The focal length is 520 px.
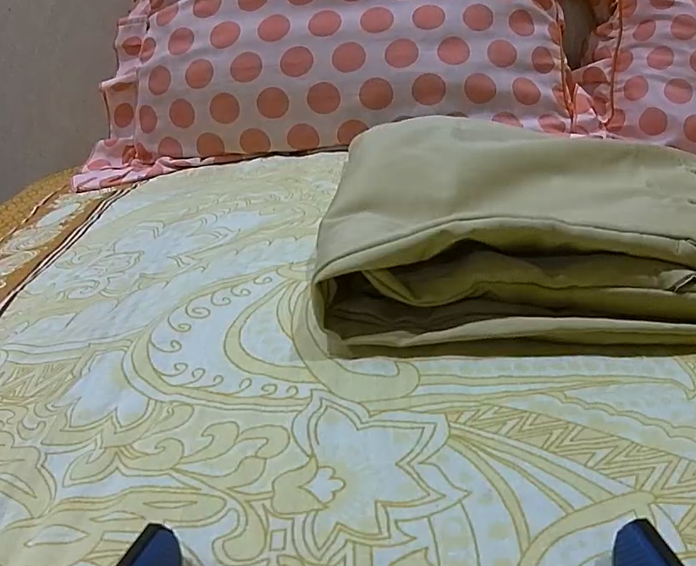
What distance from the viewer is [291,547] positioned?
10.0 centimetres

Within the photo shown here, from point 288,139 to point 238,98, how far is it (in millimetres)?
56

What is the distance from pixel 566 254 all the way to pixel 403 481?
3.45 inches

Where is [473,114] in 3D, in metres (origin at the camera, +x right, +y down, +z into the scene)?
(0.096, -0.137, 0.392)

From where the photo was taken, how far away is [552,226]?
146 millimetres

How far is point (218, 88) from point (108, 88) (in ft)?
0.509

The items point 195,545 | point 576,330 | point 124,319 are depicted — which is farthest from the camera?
point 124,319

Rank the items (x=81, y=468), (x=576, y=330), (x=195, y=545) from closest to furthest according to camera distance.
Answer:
(x=195, y=545) → (x=81, y=468) → (x=576, y=330)

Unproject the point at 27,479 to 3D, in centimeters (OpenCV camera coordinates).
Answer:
(-9.5, 5.1, 12.2)

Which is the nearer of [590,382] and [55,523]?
[55,523]

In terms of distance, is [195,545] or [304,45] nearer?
[195,545]

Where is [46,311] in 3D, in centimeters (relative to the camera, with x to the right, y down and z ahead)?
(-13.8, 0.6, 20.9)

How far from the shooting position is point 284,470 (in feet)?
0.394

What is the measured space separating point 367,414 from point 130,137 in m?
0.447

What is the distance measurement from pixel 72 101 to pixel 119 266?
0.436m

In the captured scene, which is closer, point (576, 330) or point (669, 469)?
point (669, 469)

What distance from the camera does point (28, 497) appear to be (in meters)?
0.115

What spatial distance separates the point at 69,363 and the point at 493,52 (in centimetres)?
37.4

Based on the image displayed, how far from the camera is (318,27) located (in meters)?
0.387

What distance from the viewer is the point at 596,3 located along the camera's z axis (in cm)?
43.9

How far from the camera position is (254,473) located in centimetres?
12.0

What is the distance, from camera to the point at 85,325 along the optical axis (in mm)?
192

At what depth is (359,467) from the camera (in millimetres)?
119
